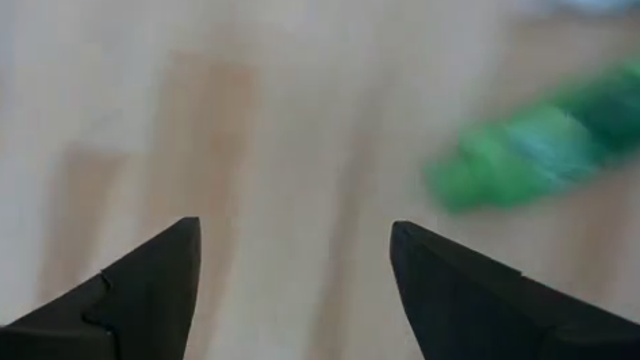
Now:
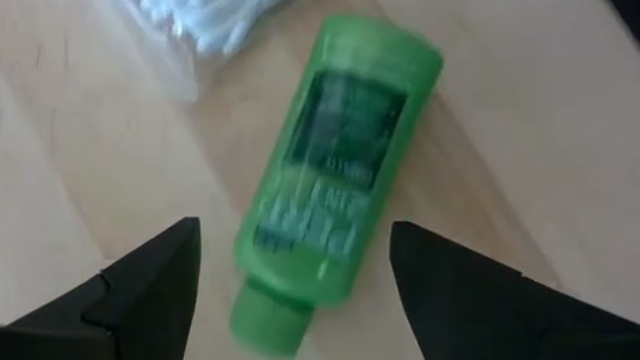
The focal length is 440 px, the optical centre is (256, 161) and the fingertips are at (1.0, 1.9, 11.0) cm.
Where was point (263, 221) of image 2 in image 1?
[517, 135]
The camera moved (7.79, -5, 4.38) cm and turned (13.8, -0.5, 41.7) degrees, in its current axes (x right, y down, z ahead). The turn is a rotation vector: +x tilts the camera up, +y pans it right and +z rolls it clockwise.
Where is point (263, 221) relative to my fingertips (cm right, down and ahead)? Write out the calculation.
Same point in image 1: (517, 135)
Lens distortion: small
Corrected for the turn = (517, 135) rotated by (-13.8, 0.5, -41.7) degrees = (468, 68)
Disparity in x = 468 − 263 = 205 px
Pixels from centre = 468 − 256 = 212 px
Depth = (focal length × move right − pixels from centre × move ahead) ÷ disparity = (440 × 7.79 − 212 × 4.38) ÷ 205 = (3427.6 − 928.56) ÷ 205 = 2499.04 ÷ 205 = 12.2 cm
Right of the camera = (x − centre x) × depth ÷ focal length = (263 − 256) × 12.2 ÷ 440 = 0.2 cm
Down from the camera = (y − centre y) × depth ÷ focal length = (221 − 161) × 12.2 ÷ 440 = 1.7 cm
From the fingertips = (right, down, depth) − fingertips = (0.2, 1.7, 12.2) − (1.0, 1.9, 11.0) = (-0.8, -0.2, 1.2) cm
Between the fingers? maybe
